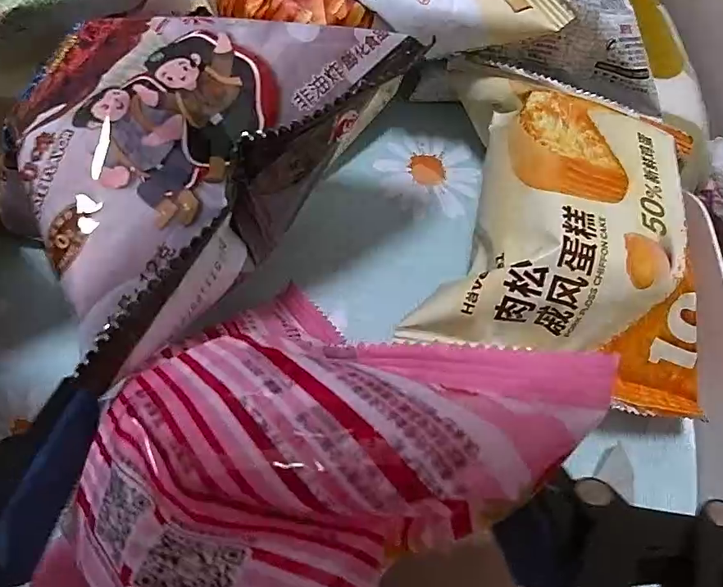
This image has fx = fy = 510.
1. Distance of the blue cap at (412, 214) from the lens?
Not found
2. quick q: the lilac cartoon bag at (171, 121) under 50 mm from the cam?
Nope
3. Determine whether the spot at pixel (83, 300) is located at a distance greater than 37 mm from the camera.
Yep
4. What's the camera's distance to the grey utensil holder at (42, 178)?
Not visible
5. Let me check the distance from the spot at pixel (60, 234) to the spot at pixel (70, 88).
39 mm
6. Find a chiffon cake bag. Give the pixel, then the depth in millimetres.
(581, 220), 123 mm
